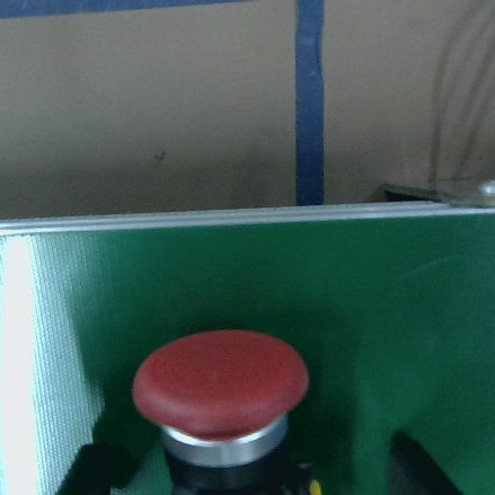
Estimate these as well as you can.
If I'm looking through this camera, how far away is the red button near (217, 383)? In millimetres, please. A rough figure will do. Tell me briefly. 119 millimetres from the camera.
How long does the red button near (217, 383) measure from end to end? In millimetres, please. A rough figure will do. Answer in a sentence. It comes to about 41 millimetres.
